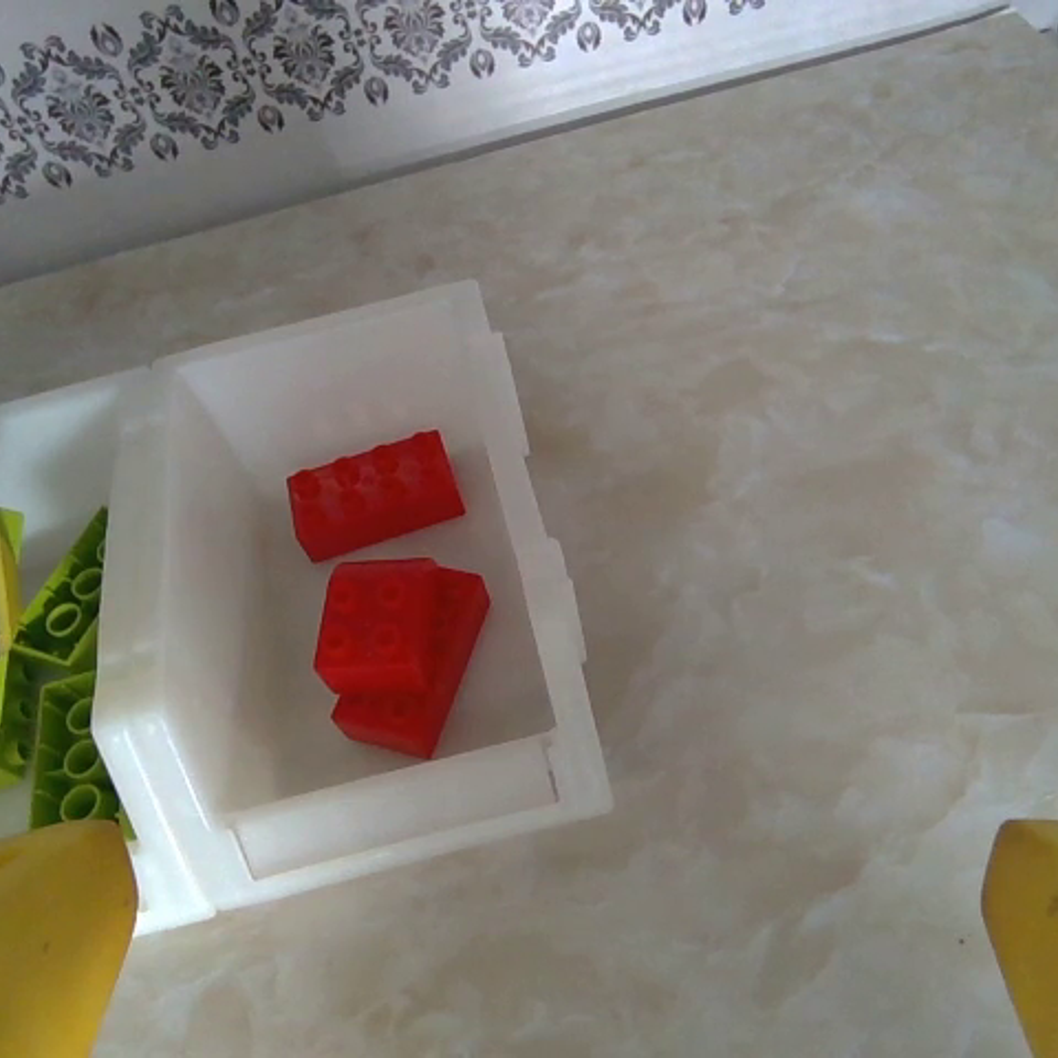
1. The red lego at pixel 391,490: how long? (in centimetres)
approximately 6.3 centimetres
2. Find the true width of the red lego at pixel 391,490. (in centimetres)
approximately 3.5 centimetres
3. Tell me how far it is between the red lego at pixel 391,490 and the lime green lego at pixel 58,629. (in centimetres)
approximately 13.3 centimetres
